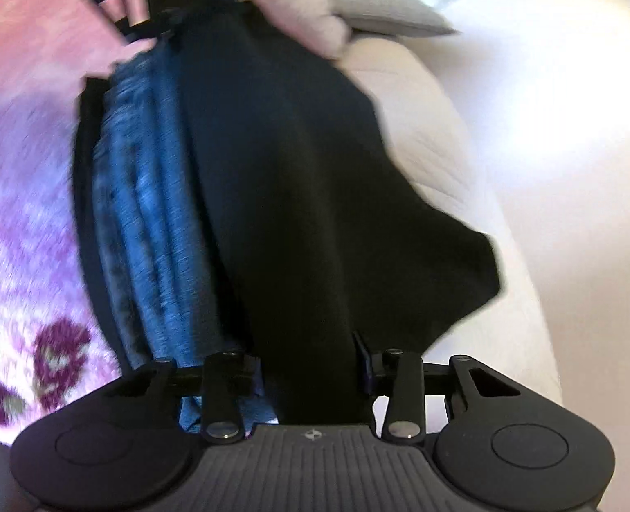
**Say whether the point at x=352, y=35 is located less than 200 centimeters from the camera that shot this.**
yes

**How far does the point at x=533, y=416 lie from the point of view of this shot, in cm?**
Roughly 4.8 centimeters.

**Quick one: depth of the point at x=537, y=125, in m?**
Its depth is about 0.520 meters.

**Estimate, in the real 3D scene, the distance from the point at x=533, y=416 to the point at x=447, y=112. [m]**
Around 0.547 meters, point to point.

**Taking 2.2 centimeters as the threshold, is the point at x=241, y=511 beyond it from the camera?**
yes

